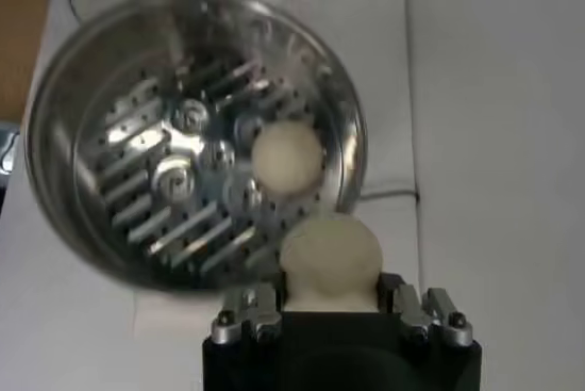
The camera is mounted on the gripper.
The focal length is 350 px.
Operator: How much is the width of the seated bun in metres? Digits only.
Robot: 0.075
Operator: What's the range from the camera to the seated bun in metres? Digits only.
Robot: 0.358
